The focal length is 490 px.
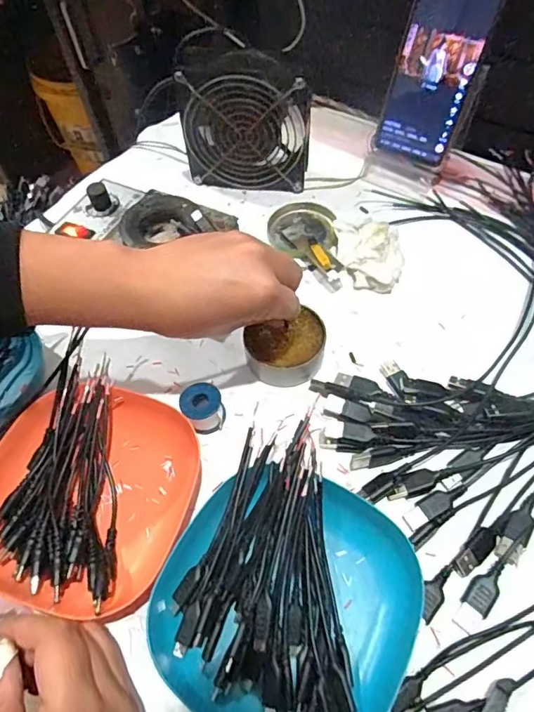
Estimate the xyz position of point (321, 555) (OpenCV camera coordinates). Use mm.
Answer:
(33, 121, 296)

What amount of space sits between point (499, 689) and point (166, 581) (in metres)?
0.195

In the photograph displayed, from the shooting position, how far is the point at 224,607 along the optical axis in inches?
11.24

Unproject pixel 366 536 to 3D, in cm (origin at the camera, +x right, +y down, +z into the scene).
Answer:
(6.1, 11.1, 30.0)

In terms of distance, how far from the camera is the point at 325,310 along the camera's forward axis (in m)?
0.419

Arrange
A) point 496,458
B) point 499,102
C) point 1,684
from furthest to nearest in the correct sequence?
point 499,102
point 496,458
point 1,684

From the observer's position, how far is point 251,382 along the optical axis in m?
0.385

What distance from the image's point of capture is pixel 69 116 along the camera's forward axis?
110.9cm

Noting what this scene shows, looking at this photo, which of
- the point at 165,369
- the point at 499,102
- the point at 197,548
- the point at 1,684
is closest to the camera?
the point at 1,684

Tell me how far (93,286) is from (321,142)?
348 millimetres

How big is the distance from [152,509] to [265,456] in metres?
0.087

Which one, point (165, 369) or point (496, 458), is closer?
point (496, 458)

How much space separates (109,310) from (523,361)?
1.004 feet

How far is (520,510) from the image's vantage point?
31.6cm

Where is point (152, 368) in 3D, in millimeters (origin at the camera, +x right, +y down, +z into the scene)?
(-93, 11, 396)

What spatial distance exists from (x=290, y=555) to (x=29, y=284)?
220 millimetres

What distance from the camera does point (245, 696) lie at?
271mm

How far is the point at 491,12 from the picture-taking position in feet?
1.351

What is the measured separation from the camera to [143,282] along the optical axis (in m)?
0.290

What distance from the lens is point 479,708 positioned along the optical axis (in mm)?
264

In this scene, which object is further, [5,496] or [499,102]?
[499,102]

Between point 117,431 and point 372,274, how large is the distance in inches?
9.57

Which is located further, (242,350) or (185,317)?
(242,350)
